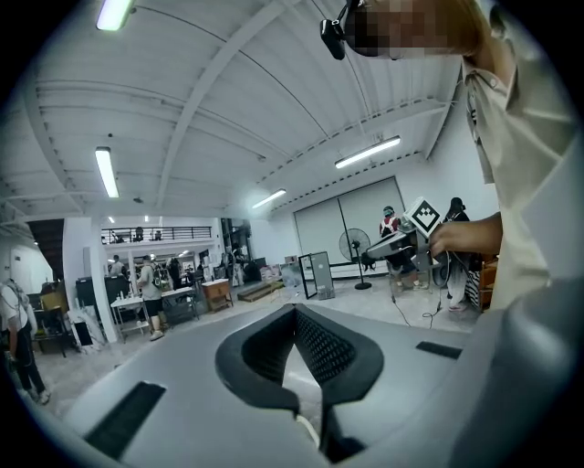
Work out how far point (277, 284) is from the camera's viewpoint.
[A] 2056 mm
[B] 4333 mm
[B] 4333 mm
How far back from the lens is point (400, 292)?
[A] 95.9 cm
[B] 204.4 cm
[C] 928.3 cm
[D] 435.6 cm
[B] 204.4 cm
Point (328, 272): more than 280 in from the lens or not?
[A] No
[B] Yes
[A] No
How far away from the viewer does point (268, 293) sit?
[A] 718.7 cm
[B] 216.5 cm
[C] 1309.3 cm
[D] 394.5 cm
[D] 394.5 cm
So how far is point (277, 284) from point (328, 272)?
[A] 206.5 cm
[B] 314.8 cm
[A] 206.5 cm
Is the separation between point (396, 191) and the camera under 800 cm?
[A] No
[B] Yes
[B] Yes
